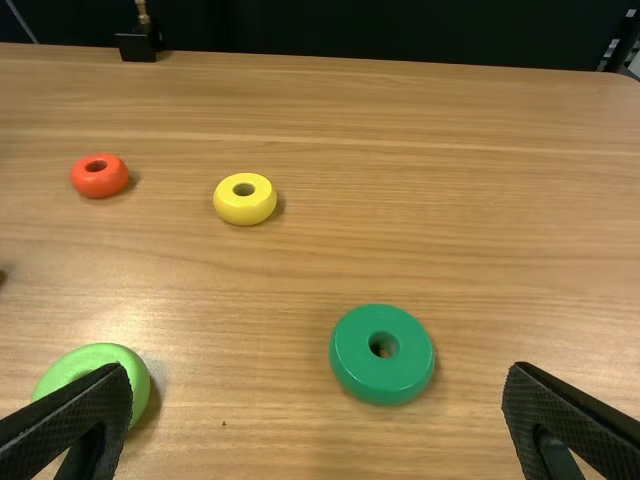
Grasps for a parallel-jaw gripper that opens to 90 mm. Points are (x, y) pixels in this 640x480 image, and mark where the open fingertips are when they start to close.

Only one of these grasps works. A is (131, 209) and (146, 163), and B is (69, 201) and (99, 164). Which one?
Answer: B

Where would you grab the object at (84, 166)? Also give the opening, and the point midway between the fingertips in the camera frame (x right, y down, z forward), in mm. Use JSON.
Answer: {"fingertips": [[61, 195], [142, 171]], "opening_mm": 65, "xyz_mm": [-177, -50, 324]}

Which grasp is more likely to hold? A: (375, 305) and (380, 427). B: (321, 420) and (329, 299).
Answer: A

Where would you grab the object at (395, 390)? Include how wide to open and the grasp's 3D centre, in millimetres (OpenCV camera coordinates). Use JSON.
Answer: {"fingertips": [[313, 335], [448, 386]], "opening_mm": 79, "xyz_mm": [37, 67, 220]}

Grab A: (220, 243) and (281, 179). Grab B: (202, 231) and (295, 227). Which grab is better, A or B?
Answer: A

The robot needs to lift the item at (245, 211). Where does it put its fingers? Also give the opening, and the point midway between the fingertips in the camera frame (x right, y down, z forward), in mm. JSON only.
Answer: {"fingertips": [[202, 209], [289, 201]], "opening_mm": 69, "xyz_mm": [-53, -29, 310]}

